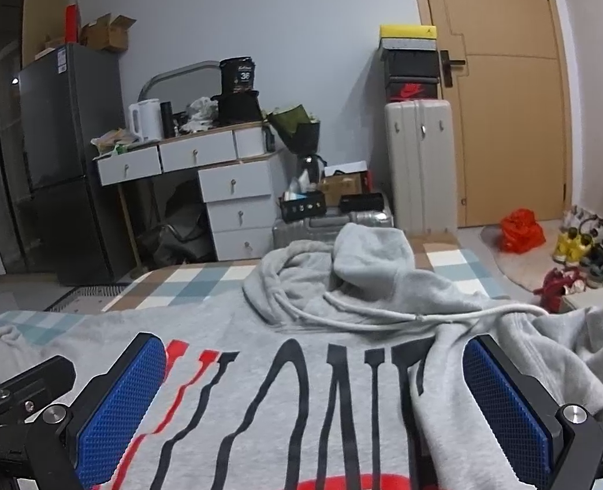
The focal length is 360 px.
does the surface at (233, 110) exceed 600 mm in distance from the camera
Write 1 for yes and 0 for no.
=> 1
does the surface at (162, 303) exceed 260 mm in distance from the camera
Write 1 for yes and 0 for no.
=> 1
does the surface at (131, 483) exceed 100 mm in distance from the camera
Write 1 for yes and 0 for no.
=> 1
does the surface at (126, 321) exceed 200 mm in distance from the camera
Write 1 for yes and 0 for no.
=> 1
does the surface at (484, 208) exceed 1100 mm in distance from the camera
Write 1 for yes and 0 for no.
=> 1
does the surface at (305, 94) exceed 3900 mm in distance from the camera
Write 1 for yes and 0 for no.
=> 0
